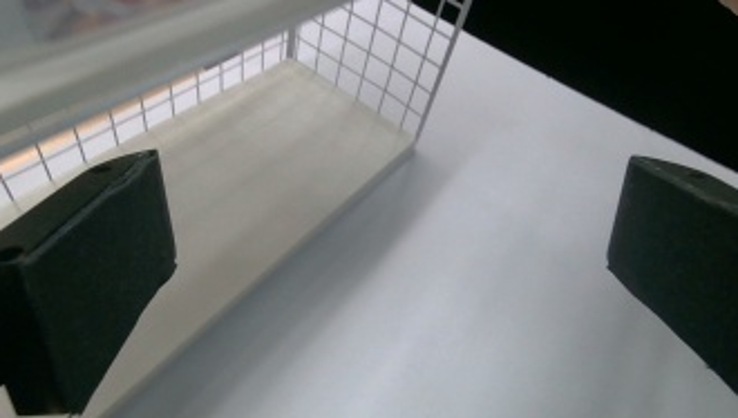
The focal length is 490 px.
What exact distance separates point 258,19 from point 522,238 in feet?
0.972

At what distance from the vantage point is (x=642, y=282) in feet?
0.268

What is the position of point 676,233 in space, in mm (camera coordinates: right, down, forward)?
(46, 4, 73)

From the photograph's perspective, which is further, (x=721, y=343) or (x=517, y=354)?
(x=517, y=354)

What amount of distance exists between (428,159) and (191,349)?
251 mm

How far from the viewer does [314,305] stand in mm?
324

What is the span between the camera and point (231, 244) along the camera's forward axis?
0.323 metres

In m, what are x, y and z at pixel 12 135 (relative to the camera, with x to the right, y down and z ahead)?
(-0.092, -0.019, 0.121)

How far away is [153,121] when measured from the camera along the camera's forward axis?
15.03 inches

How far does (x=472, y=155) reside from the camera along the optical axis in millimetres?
453

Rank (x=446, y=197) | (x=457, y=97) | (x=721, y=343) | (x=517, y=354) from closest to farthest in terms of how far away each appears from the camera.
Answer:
(x=721, y=343)
(x=517, y=354)
(x=446, y=197)
(x=457, y=97)

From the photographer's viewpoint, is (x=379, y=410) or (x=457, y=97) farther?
(x=457, y=97)

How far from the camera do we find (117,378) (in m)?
0.257

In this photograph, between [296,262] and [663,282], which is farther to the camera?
[296,262]

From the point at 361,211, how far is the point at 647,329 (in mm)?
231

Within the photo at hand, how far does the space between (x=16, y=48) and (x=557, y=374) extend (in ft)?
1.105

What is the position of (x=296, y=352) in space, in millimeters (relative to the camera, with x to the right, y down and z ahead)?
(-45, 88, 302)

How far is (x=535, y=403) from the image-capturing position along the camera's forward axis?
31.4cm

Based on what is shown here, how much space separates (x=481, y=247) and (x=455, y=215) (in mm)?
34

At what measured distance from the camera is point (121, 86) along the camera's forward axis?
139mm

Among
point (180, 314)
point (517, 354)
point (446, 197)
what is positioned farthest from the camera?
point (446, 197)

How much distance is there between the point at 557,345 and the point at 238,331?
0.711 ft

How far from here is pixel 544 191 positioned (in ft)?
1.445
